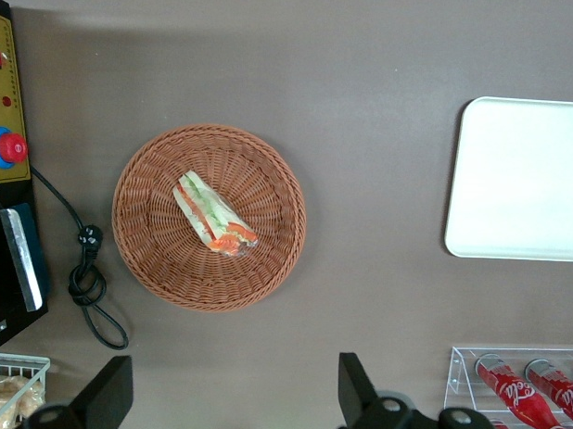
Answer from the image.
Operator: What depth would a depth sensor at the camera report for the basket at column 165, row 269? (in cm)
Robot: about 58.4 cm
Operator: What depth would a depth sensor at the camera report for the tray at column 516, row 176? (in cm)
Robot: about 60.3 cm
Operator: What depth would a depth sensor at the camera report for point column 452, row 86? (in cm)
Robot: about 58.0 cm
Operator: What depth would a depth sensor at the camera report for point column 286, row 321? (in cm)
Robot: about 63.0 cm
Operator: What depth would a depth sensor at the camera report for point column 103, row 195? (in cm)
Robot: about 59.0 cm
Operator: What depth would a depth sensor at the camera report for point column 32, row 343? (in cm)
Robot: about 62.5 cm
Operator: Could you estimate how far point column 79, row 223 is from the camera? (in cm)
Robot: about 58.5 cm
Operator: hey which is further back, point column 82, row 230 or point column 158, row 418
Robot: point column 158, row 418
